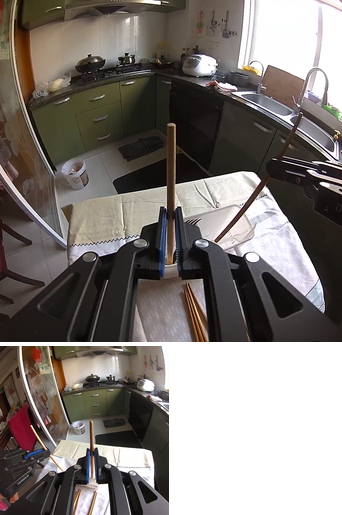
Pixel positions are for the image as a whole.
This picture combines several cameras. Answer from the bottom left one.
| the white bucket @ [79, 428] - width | 23.5 cm |
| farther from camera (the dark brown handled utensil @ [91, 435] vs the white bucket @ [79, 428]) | The white bucket |
